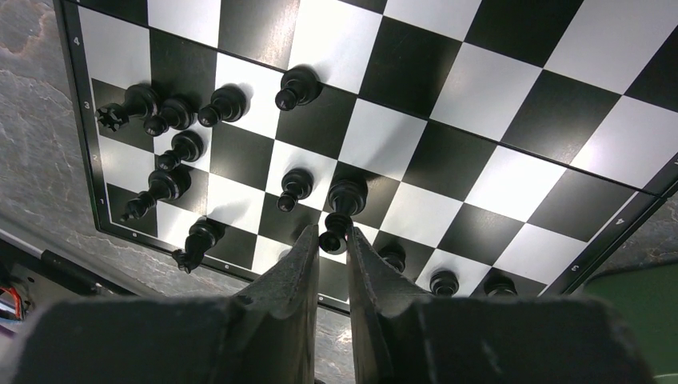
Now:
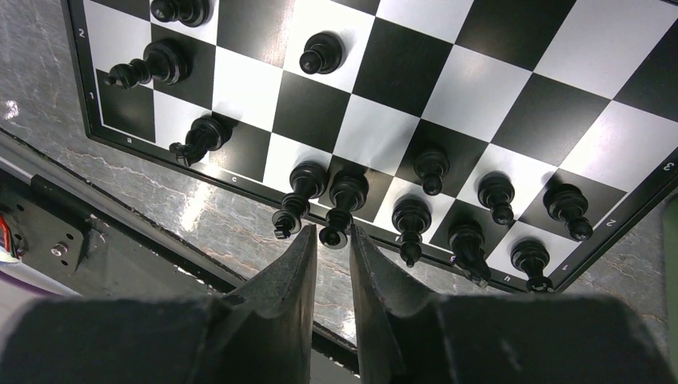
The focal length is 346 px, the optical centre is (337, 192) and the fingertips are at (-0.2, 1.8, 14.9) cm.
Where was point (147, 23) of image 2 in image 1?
[151, 154]
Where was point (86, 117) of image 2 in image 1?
[96, 215]
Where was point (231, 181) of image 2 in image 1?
[224, 268]
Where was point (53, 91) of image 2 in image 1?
[66, 188]
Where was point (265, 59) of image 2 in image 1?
[250, 180]
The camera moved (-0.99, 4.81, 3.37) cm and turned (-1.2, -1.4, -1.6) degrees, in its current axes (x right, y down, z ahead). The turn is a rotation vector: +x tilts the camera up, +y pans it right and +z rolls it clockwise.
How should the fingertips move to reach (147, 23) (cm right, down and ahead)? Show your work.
In image 1: (151, 154)
Lens distortion: small
Without the rotation = (151, 154) rotated by (1.2, 1.4, 1.6) degrees = (162, 142)
Shift in y = 142 - 23 = 119 px
Pixels from centre = 142 - 192 = -50 px
Depth = (focal length * move down - pixels from centre * move ahead) / shift = (346 * 4.81 - (-50) * 3.37) / 119 = (1664.26 - (-168.5)) / 119 = 1832.76 / 119 = 15.4 cm
Right of the camera: about -8.6 cm
Down from the camera: about -7.6 cm
Offset = (right, down, depth) - fingertips = (-8.6, -7.6, 15.4) - (-0.2, 1.8, 14.9) = (-8.4, -9.4, 0.5) cm
Between the fingers? no
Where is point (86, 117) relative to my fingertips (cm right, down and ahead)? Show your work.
In image 1: (96, 215)
Lens distortion: small
Without the rotation = (96, 215) rotated by (1.2, 1.4, 1.6) degrees = (108, 201)
Shift in y = 201 - 117 = 84 px
Pixels from centre = 201 - 192 = 9 px
Depth = (focal length * move down - pixels from centre * move ahead) / shift = (346 * 4.81 - 9 * 3.37) / 84 = (1664.26 - 30.33) / 84 = 1633.93 / 84 = 19.5 cm
Right of the camera: about -14.4 cm
Down from the camera: about -4.3 cm
Offset = (right, down, depth) - fingertips = (-14.4, -4.3, 19.5) - (-0.2, 1.8, 14.9) = (-14.2, -6.1, 4.6) cm
Between the fingers? no
